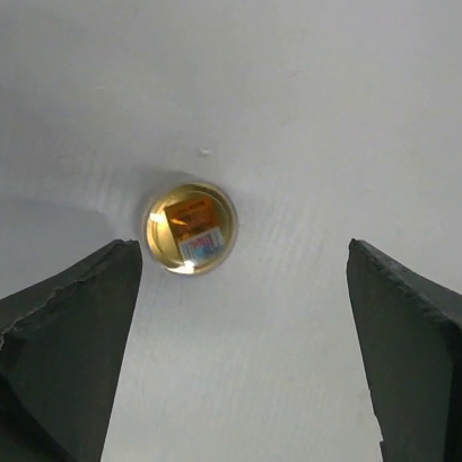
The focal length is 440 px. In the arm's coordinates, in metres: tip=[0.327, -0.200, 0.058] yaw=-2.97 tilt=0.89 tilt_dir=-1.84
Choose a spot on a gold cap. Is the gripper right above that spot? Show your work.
Gold cap: pixel (190, 227)
Going straight down, the gripper lands at: (206, 234)
Error right in the image ≈ -0.007 m
Error up in the image ≈ 0.002 m
Image right, in the arm's axes = (cos(yaw), sin(yaw)) = (cos(-2.97), sin(-2.97)) = (-0.985, -0.171)
Image up, in the arm's axes = (-sin(yaw), cos(yaw)) = (0.171, -0.985)
Move = error right × image right + error up × image up = -0.007 × (-0.985, -0.171) + 0.002 × (0.171, -0.985) = (0.007, -0.001) m
New position = tip + move = (0.327, -0.200) + (0.007, -0.001) = (0.334, -0.201) m
Distance to move = √(0.007² + (-0.001)²) = 0.007 m
Lined up (within 0.02 m)? 0.007 < 0.02, so yes
